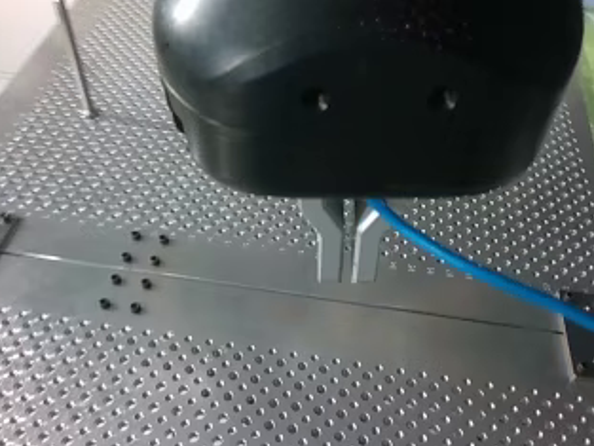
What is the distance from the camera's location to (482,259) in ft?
2.04

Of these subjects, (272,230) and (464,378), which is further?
(272,230)

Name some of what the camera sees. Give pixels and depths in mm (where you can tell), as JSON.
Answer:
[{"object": "blue cable", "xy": [505, 283]}, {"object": "slim upright post", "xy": [74, 57], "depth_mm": 696}]

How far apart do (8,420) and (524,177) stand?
0.61m

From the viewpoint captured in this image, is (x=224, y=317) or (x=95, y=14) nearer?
(x=224, y=317)

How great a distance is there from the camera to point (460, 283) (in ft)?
1.96

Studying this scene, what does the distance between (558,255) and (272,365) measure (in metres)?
0.34

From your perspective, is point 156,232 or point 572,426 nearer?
point 572,426

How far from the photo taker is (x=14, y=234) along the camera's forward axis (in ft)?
2.02

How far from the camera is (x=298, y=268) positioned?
0.60 metres

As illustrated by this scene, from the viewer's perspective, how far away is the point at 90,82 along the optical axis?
2.648 feet

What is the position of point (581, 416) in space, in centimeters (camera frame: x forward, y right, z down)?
(50.3, 25.1, 17.1)

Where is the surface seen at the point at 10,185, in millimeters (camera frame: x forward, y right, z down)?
(666, -326, -43)

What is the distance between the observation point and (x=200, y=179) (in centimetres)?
68.8

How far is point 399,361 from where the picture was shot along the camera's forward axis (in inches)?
20.97

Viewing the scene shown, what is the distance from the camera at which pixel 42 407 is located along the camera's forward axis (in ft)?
1.60

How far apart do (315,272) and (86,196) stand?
277 millimetres

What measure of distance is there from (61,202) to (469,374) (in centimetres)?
46.9
